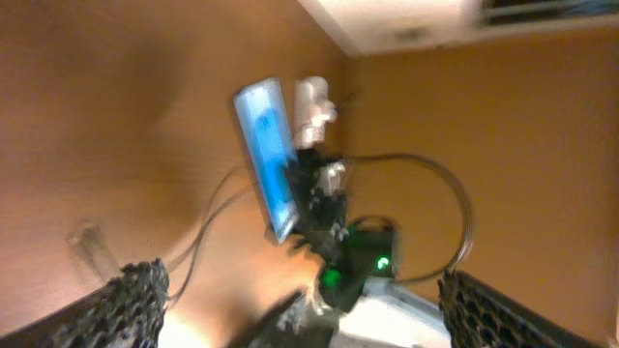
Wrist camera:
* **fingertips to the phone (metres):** 0.251
